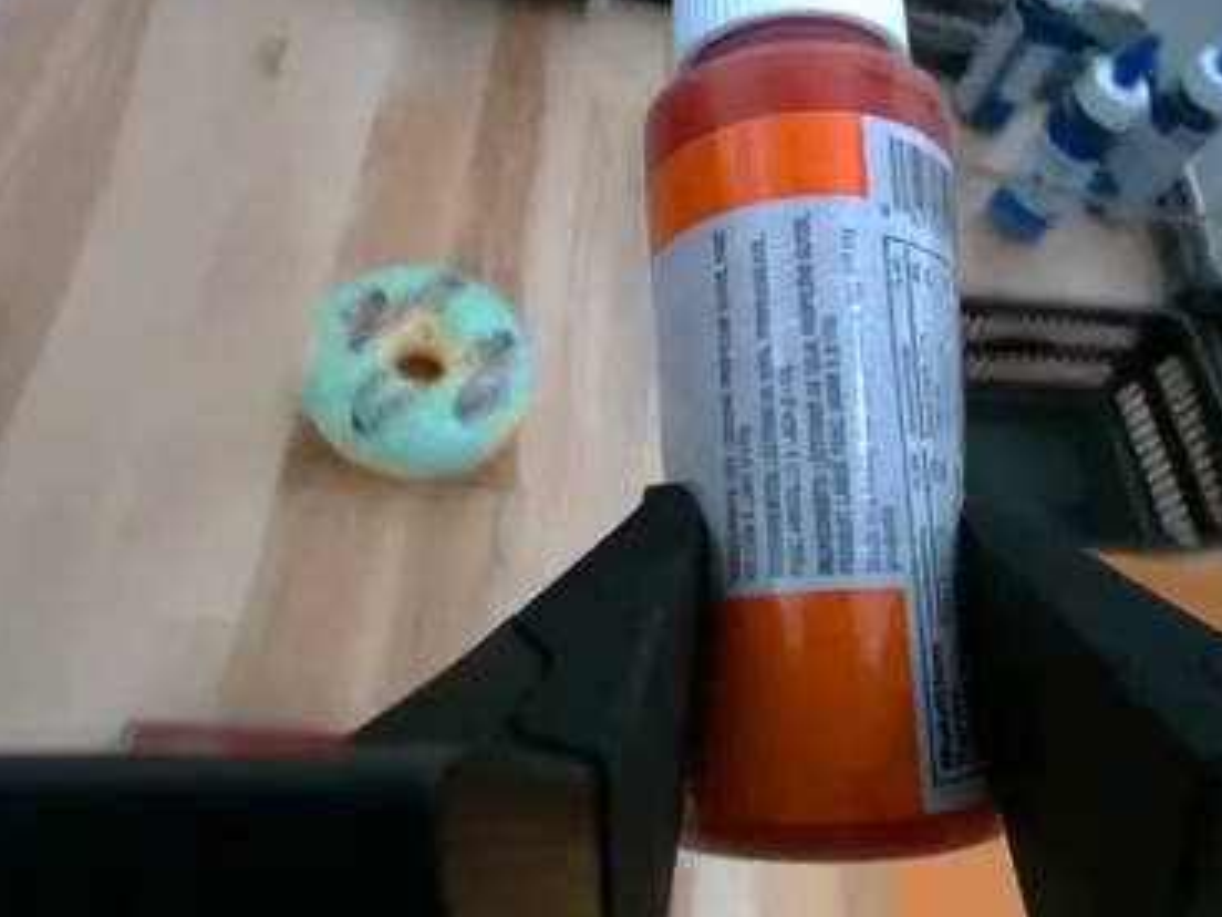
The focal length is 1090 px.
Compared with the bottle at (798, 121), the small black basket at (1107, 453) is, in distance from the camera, farther.
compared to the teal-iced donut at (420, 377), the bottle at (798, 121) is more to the right in this shot.
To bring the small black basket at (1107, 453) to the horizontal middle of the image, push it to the left.
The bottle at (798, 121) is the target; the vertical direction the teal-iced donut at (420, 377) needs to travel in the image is up.
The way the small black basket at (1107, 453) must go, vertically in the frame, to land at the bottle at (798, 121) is up.
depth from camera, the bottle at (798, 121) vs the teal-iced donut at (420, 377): closer
